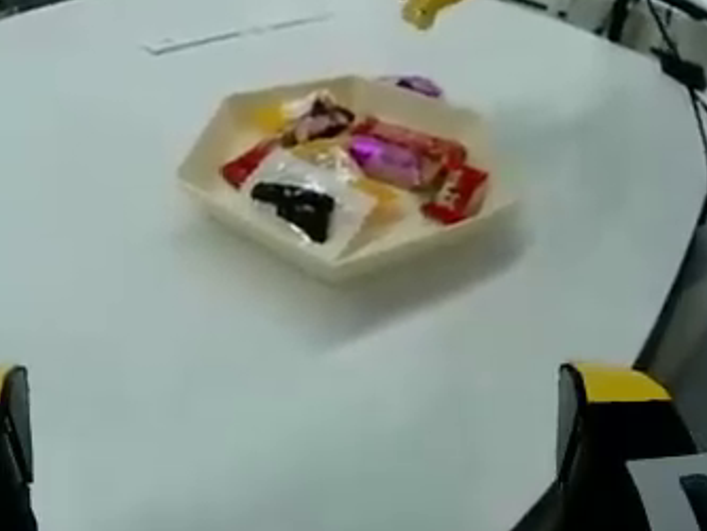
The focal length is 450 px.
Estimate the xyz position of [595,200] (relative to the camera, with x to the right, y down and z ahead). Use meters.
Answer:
(0.193, -0.042, 0.317)

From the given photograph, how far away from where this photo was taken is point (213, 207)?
0.791 feet

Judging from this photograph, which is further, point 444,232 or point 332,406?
point 444,232

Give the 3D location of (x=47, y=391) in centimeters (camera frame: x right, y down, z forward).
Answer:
(-13.8, 6.7, 17.0)

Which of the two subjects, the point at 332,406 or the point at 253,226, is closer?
the point at 332,406

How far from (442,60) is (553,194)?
279 millimetres

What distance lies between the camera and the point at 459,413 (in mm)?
193

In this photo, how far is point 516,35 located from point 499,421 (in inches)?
25.99

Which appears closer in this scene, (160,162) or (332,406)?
(332,406)

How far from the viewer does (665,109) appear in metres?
0.484

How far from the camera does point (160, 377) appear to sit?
188 millimetres

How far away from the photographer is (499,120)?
0.399 meters

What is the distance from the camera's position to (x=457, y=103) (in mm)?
420

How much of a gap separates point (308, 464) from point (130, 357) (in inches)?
3.81

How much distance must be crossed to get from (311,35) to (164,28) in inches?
9.11

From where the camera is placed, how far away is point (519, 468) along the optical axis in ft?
0.568

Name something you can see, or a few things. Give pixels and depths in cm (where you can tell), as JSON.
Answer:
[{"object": "table", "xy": [1, 207], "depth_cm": 25.2}, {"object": "hexagonal tray", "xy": [349, 258]}]

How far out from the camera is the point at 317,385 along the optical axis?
19.7cm
